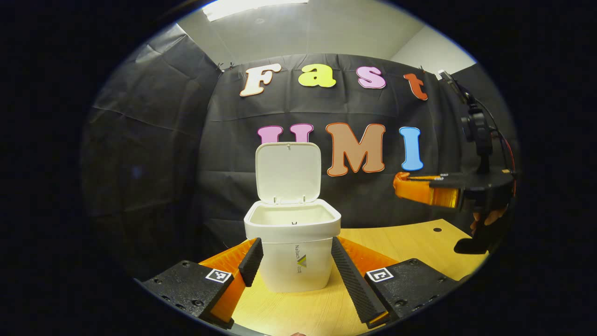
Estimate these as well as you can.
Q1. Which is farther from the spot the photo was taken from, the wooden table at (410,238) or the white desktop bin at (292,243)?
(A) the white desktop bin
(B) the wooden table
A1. B

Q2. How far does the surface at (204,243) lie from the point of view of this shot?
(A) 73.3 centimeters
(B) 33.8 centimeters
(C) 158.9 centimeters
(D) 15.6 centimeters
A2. A

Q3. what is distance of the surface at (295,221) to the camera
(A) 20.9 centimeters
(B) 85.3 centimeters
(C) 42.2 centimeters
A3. C

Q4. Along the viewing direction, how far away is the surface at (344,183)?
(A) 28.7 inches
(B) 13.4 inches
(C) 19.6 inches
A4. A

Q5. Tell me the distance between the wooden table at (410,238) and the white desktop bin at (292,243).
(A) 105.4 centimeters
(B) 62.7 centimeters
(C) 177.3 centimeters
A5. B

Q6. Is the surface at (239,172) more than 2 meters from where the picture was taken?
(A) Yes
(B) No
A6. B

